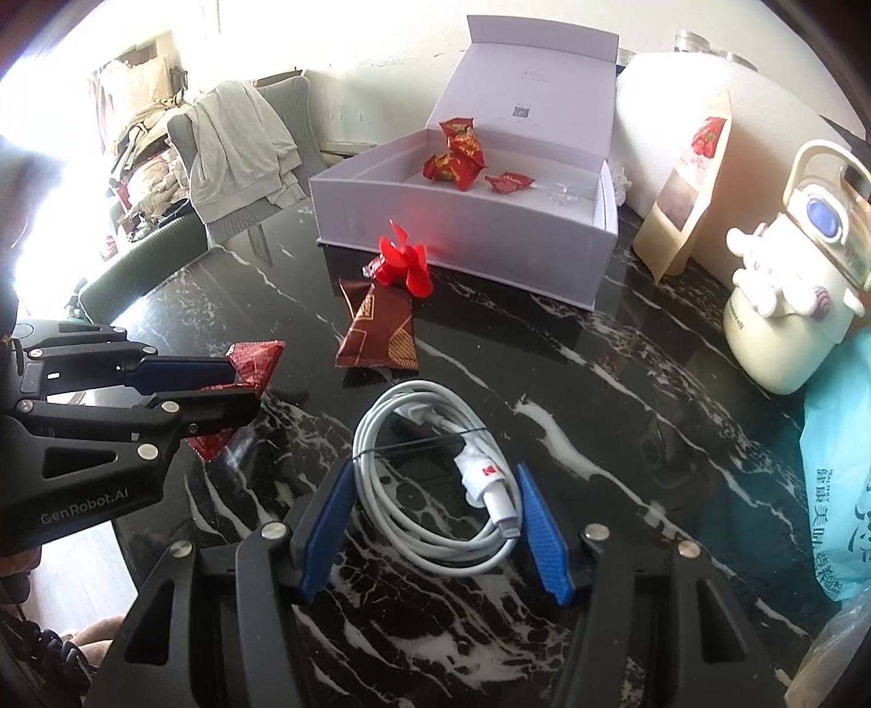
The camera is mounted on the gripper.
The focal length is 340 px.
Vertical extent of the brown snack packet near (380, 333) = 0.8 inches.
